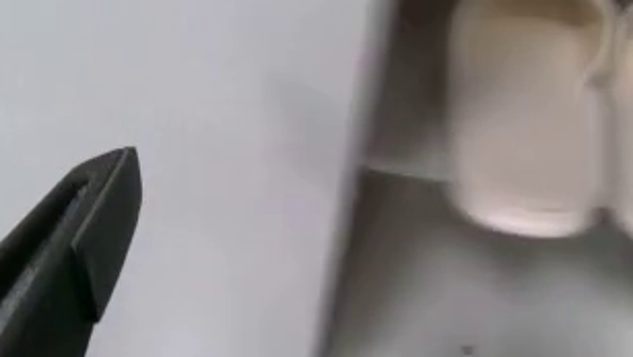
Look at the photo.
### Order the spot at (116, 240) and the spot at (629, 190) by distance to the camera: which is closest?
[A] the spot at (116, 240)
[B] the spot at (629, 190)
[A]

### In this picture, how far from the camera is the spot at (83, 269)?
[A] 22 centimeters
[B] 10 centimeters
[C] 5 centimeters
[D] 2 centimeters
[B]

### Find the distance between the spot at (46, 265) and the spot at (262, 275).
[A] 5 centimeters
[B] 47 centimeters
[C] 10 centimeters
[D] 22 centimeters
[D]

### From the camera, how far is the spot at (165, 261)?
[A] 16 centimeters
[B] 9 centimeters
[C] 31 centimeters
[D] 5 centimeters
[C]

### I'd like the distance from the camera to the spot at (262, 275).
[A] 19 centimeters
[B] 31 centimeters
[B]

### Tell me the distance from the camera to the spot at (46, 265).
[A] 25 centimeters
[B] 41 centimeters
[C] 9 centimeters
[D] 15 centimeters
[C]

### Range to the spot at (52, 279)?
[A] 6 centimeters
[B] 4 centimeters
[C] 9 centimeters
[C]

